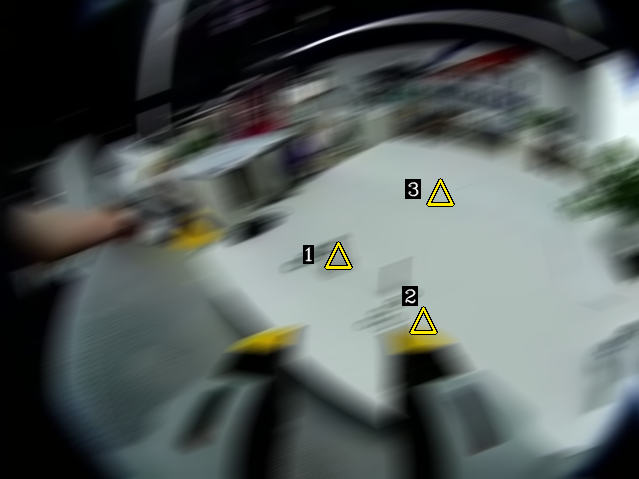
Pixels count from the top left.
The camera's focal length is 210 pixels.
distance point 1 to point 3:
39.6 centimeters
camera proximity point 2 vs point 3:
Point 2
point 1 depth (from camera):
35.6 centimeters
